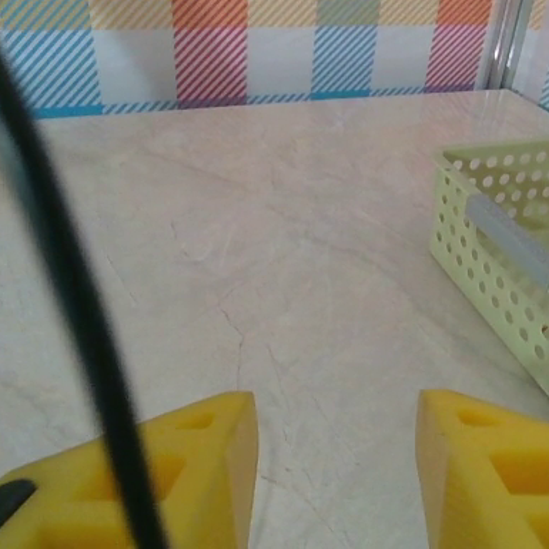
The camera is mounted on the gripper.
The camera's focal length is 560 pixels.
Could you estimate how far the yellow-green basket @ (522, 293) is from the fingertips of the gripper (inches)?
Answer:
about 9.7 inches
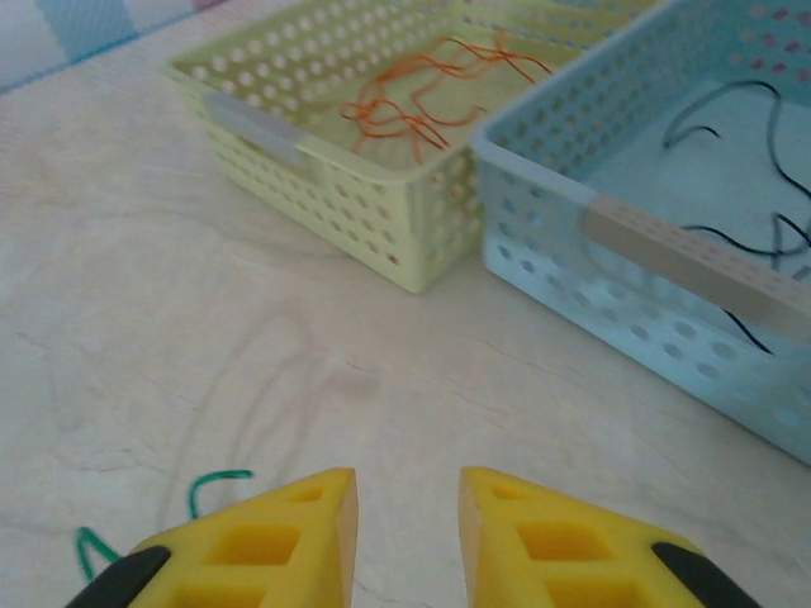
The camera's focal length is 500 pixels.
Could you estimate how far the yellow-green basket @ (255, 127) is from the fingertips of the gripper (inches)?
Answer:
about 8.0 inches
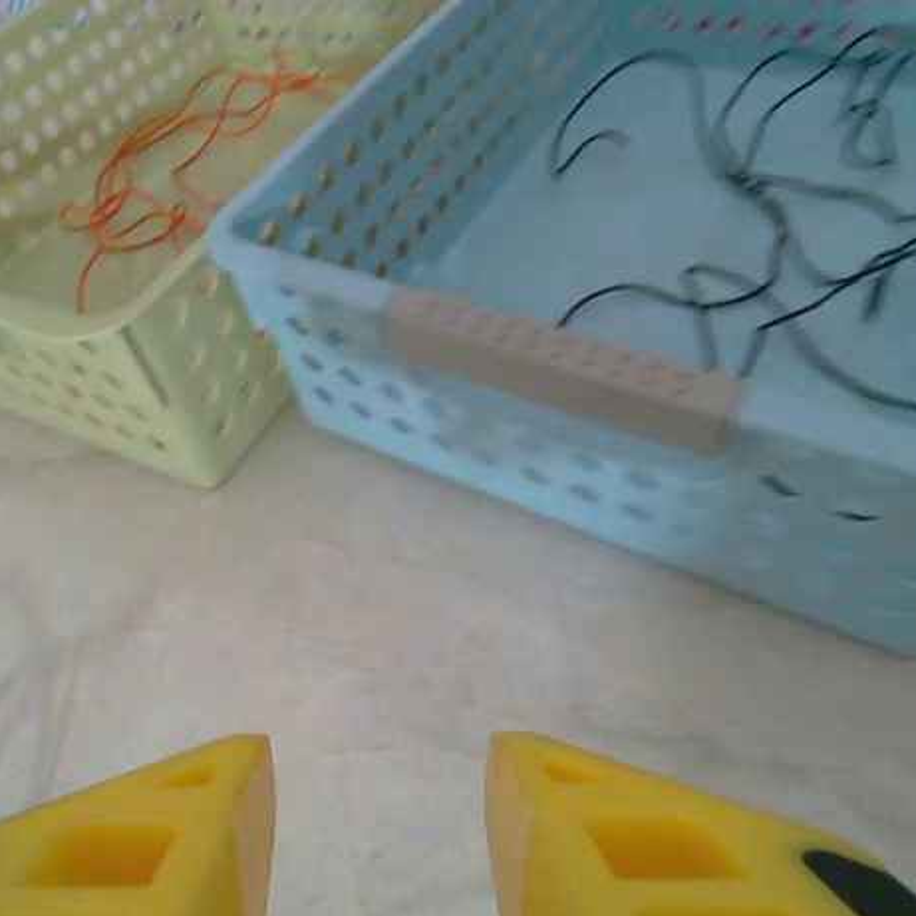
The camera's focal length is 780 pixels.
Could you estimate how far the yellow-green basket @ (78, 370) is from the fingertips of the gripper (inches)?
Answer:
about 7.2 inches
